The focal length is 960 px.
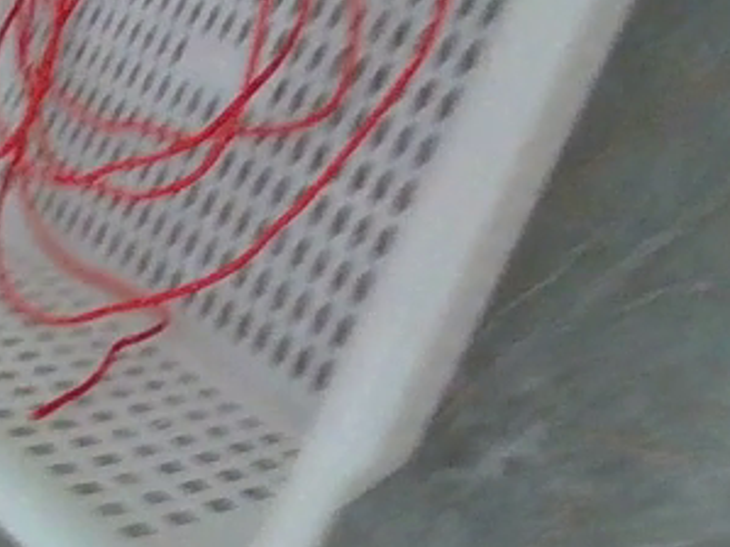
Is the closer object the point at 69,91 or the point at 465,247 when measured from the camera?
the point at 465,247

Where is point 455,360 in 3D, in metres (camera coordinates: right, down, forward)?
(0.026, 0.026, 0.284)

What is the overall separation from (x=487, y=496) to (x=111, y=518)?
11.0 cm

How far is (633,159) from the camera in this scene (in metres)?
0.28

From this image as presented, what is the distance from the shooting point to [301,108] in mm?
335

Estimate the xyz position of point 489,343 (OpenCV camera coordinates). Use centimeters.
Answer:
(3.7, 2.1, 28.8)

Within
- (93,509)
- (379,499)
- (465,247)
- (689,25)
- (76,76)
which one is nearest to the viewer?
(465,247)

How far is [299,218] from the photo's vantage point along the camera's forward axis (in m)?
0.33

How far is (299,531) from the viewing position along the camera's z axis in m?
0.19

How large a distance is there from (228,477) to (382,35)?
154 mm

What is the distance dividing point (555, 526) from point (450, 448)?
3.9cm

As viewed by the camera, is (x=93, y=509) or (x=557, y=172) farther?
(x=557, y=172)

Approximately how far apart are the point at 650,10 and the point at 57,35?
25.5 cm

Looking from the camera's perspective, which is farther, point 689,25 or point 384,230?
point 384,230

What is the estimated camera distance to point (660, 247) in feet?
0.87

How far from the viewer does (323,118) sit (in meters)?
0.33

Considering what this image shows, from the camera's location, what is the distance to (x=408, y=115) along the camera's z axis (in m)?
0.31

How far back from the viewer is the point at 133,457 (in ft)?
0.86

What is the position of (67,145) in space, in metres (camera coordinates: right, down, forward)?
(-0.126, -0.054, 0.399)

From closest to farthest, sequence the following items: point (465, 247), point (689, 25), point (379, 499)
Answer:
point (465, 247)
point (689, 25)
point (379, 499)

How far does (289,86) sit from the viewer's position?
340mm

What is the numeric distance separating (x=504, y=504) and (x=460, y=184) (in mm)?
129

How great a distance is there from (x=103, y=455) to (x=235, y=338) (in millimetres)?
84
